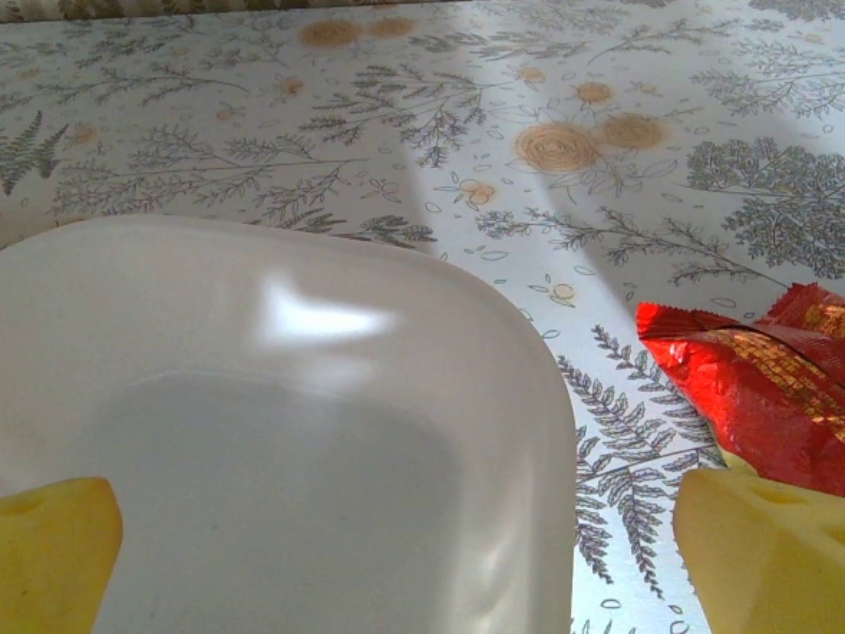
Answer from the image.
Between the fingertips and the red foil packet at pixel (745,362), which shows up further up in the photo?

the red foil packet at pixel (745,362)

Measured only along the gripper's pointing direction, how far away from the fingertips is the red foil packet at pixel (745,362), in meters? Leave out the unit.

0.064

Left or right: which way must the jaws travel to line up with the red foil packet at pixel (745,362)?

right

